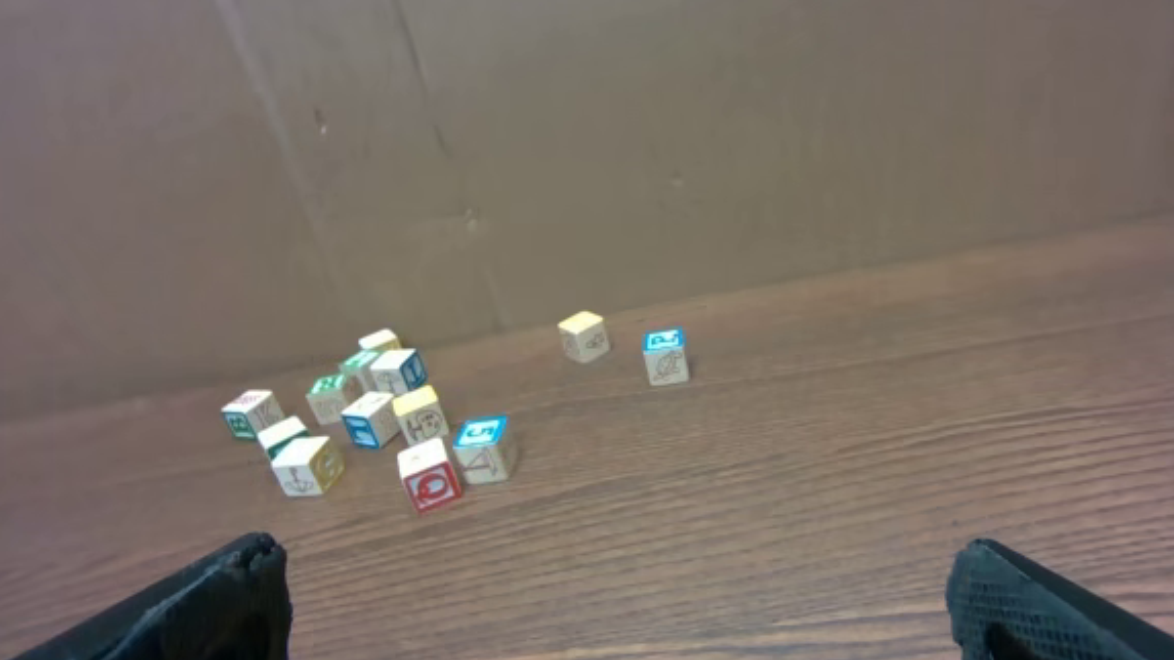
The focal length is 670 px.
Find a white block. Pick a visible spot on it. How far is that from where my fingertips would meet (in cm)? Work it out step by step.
Where the fingertips would meet: pixel (633, 571), depth ≈ 9.5 cm
White block: pixel (666, 341), depth ≈ 48.2 cm
Ahead = object depth - fingertip depth = 48.2 - 9.5 = 38.7 cm
Right of the fingertips ≈ 2.3 cm
Down from the fingertips ≈ -2.4 cm
Total distance = √(ahead² + right² + down²) = √(38.7² + 2.3² + (-2.4)²) = 38.8 cm
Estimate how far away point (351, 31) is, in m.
0.533
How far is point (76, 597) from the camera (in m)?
0.418
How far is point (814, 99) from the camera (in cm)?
54.3
